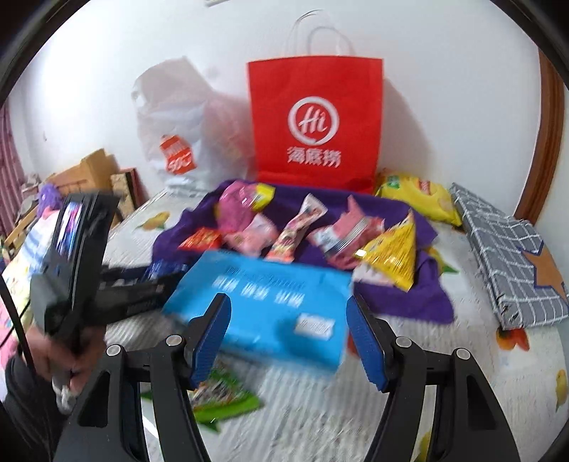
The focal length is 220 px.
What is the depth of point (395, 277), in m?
0.20
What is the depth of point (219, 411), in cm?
12.9
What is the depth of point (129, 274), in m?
0.21
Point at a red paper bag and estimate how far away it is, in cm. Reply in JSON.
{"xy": [317, 108], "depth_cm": 30.5}
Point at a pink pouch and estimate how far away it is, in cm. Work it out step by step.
Location: (338, 241)
Opposite edges: (325, 257), (368, 217)
Size in pixels = √((368 − 325)² + (257 − 217)²) = 59 px
Real size ≈ 7.0 cm
Depth = focal length × real size / size in pixels = 220 × 7.0 / 59 = 26.1 cm
